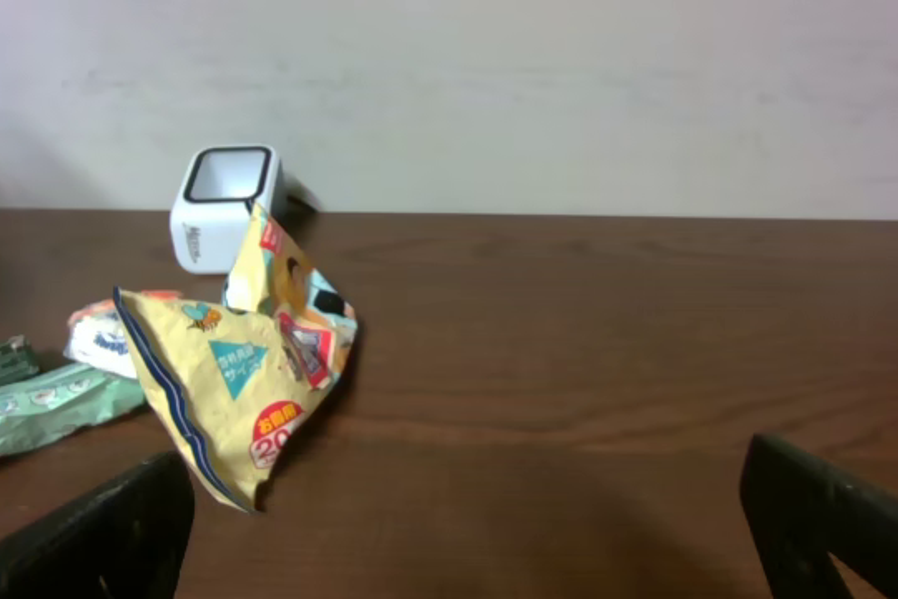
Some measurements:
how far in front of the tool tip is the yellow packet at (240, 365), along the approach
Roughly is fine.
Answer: About 159 mm.
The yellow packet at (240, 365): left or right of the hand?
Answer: Left.
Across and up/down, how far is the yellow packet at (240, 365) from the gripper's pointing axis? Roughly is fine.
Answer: Left 109 mm / down 72 mm.
